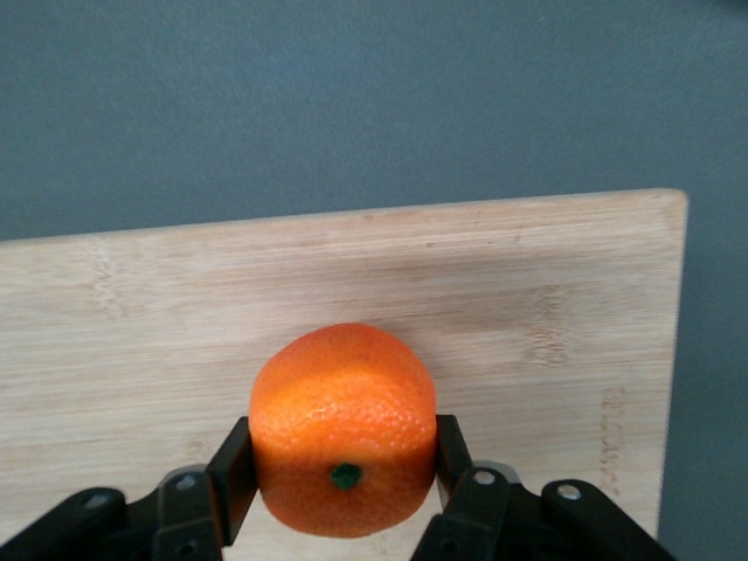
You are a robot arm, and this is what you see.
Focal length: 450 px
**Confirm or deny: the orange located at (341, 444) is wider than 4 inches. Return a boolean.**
False

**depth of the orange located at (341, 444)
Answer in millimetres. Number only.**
131

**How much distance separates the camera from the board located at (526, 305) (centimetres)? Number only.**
18.9

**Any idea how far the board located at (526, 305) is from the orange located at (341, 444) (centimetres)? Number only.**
10.0

